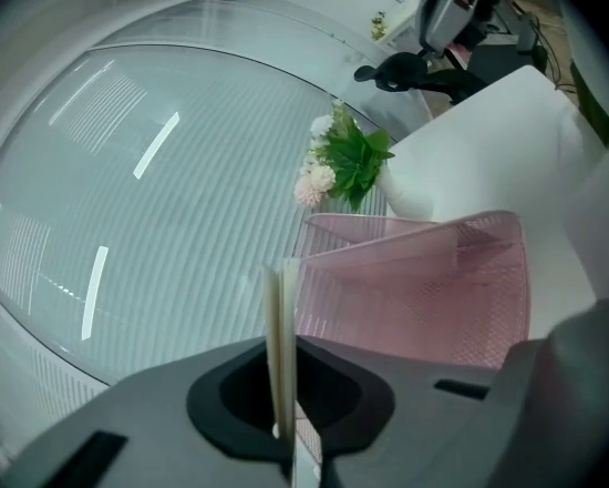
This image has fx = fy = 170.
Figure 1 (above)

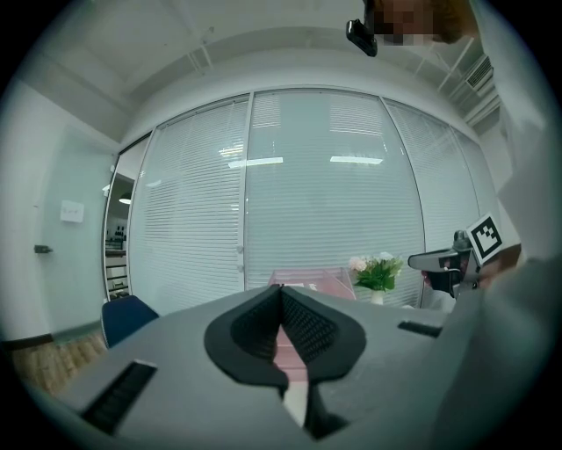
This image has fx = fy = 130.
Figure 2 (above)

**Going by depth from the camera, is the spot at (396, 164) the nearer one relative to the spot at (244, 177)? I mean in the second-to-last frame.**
no

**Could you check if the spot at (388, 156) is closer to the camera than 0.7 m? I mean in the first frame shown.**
yes

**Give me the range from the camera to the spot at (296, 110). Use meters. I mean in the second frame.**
about 0.782 m

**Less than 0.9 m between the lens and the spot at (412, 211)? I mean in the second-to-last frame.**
yes

